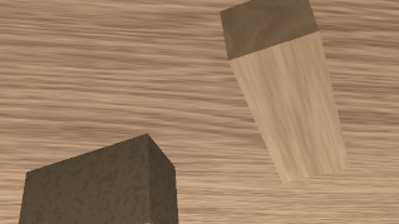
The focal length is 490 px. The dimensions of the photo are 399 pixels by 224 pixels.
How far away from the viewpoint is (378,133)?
0.215 meters

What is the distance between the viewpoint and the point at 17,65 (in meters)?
0.166

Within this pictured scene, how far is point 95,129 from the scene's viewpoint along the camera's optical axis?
0.197m

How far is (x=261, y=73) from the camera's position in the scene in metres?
0.148

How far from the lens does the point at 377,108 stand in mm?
202

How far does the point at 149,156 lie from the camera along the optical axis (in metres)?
0.194

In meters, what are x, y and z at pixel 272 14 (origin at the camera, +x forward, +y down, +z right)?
(0.148, -0.029, 0.021)

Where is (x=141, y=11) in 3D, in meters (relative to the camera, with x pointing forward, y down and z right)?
(0.154, -0.031, -0.018)

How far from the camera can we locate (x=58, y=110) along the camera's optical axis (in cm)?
18.6

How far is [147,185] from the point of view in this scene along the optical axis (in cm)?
18.4

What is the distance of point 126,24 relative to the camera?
0.158 m
